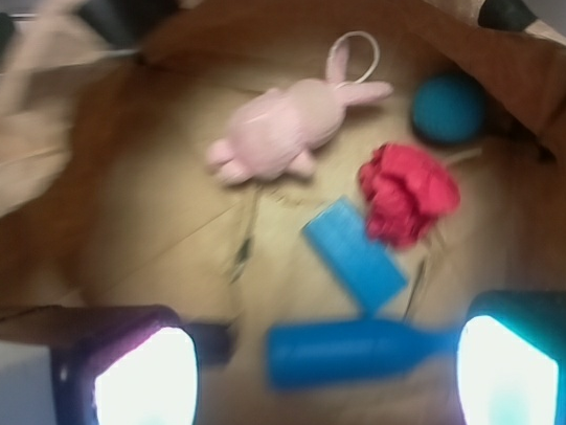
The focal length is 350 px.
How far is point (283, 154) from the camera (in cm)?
18.5
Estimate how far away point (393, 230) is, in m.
0.19
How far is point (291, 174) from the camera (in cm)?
21.0
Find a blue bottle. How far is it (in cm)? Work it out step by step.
Location: (310, 356)
Edge pixels: (362, 320), (366, 379)
Apparent size = sqrt((366 - 362)^2 + (379 - 320)^2) = 59 px
Real size: about 2.9 cm
Distance = focal length * real size / apparent size = 350 * 2.9 / 59 = 17.2 cm
